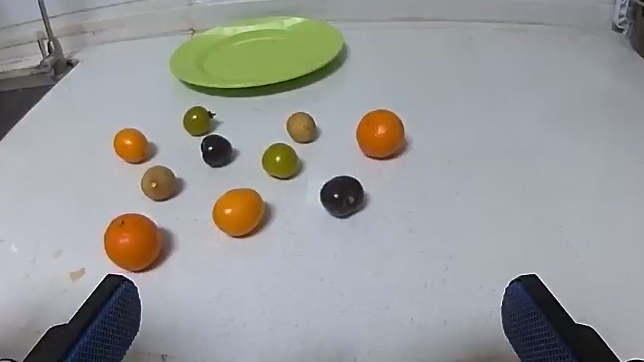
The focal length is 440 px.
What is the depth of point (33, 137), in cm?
44.1
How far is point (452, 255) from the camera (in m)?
0.280
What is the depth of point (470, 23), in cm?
64.4
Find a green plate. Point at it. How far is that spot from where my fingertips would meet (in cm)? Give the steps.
Where the fingertips would meet: pixel (325, 267), depth: about 12.9 cm
Green plate: pixel (253, 53), depth: about 56.5 cm
Forward = object depth - fingertip depth = 56.5 - 12.9 = 43.6 cm
Right of the fingertips: about -9.1 cm
Down from the fingertips: about -15.9 cm
Straight-line distance = sqrt(forward^2 + right^2 + down^2) = sqrt(43.6^2 + (-9.1)^2 + (-15.9)^2) = 47.3 cm
